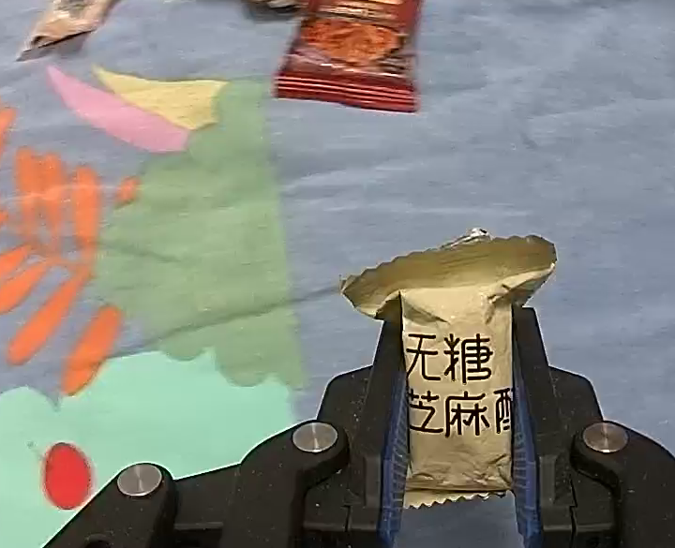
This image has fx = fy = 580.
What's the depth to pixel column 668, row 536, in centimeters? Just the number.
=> 5.4
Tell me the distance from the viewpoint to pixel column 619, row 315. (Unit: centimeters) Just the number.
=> 17.3
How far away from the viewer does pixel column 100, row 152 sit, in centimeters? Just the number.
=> 21.7
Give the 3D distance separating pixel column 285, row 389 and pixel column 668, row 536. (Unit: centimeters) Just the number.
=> 13.7
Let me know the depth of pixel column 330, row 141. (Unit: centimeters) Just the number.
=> 20.9
